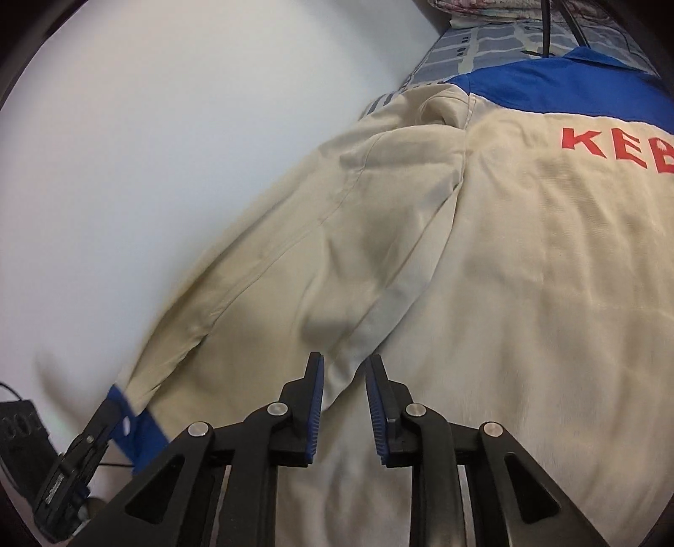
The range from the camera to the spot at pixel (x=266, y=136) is 34.4 cm.
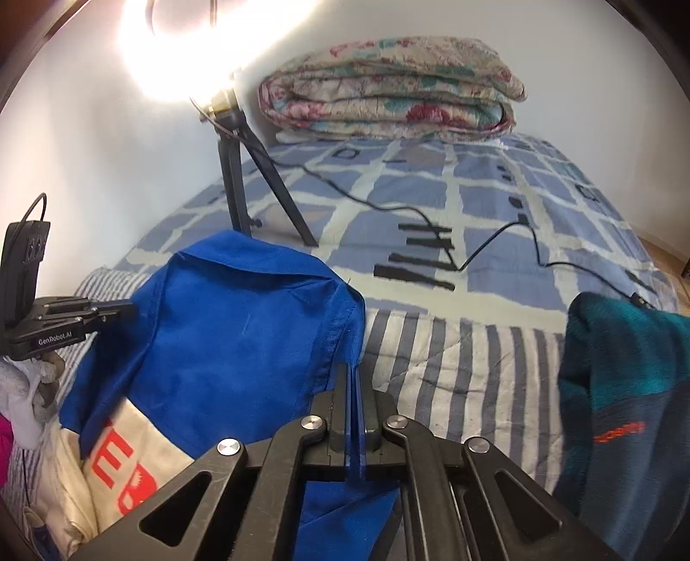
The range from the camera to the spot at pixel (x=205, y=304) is 21.2 cm.
